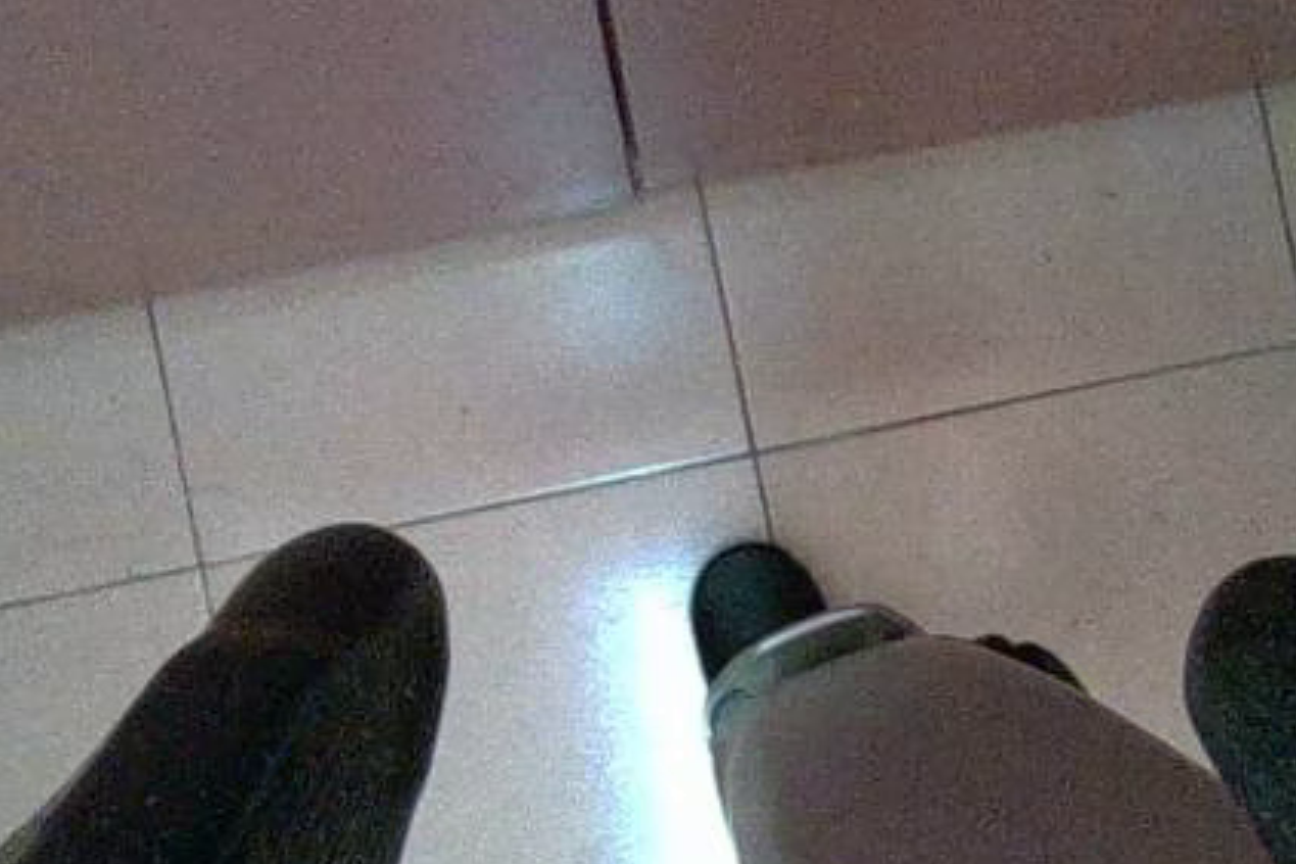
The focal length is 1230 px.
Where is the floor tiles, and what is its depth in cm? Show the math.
Location: (522, 390)
Opposite edges: (182, 441), (717, 322)
Size in the image = sqrt((717 - 182)^2 + (441 - 322)^2) = 548 px
Real size: about 27.3 cm
Distance = focal length * real size / size in the image = 1230 * 27.3 / 548 = 61.3 cm
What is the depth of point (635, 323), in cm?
61.2
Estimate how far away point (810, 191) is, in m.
0.610
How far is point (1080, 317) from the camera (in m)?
0.615
